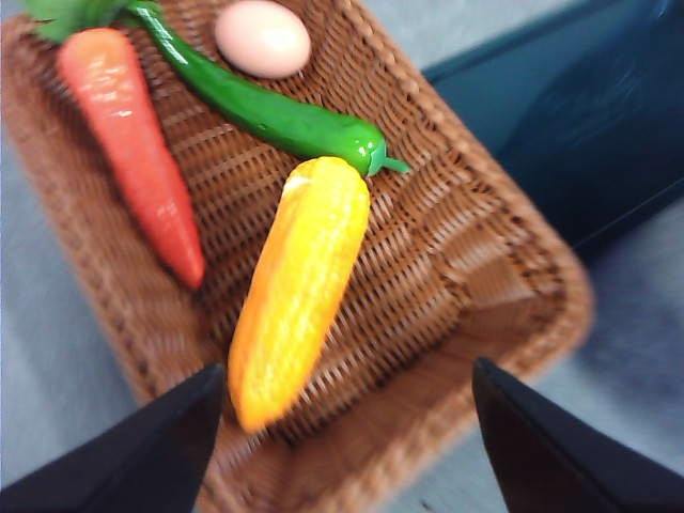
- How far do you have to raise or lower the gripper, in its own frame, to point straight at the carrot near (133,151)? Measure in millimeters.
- Up: 34 millimeters
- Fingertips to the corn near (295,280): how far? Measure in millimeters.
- 112 millimeters
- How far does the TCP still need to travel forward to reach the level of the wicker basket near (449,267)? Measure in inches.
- 6.1 inches
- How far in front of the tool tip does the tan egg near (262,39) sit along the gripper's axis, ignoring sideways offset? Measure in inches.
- 8.3 inches
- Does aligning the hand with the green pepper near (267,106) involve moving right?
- No
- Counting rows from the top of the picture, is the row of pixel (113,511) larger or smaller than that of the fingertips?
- Larger
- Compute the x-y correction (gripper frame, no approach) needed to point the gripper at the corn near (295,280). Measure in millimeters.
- Left: 27 millimeters and down: 20 millimeters
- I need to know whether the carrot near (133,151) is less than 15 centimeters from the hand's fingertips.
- No
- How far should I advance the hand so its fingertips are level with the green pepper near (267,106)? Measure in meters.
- 0.192 meters
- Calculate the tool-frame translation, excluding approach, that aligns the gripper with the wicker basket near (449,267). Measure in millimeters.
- Right: 56 millimeters and down: 33 millimeters
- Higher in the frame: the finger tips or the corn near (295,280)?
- The corn near (295,280)
